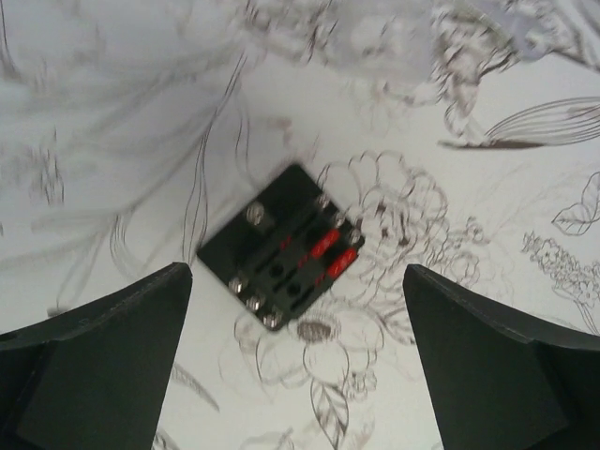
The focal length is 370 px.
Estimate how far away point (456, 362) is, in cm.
10.0
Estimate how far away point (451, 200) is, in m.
0.265
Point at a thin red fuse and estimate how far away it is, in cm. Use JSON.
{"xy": [349, 257], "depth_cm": 22.7}
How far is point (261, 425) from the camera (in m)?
0.228
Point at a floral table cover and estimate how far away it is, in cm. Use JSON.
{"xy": [444, 116], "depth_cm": 26.4}
